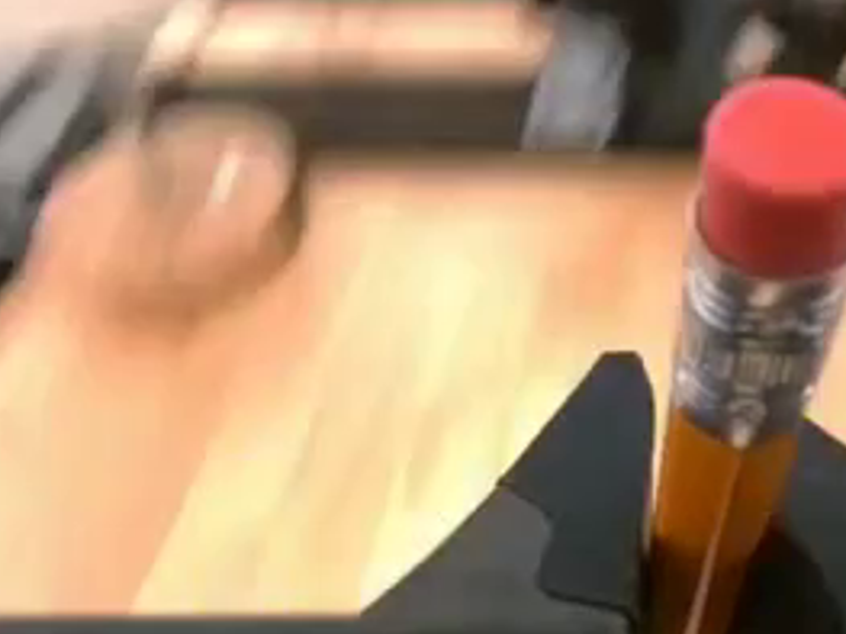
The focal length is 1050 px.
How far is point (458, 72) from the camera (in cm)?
66.8
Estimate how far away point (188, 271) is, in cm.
52.7
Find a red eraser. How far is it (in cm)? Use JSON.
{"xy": [792, 146], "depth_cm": 5.3}
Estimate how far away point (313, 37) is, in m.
0.73
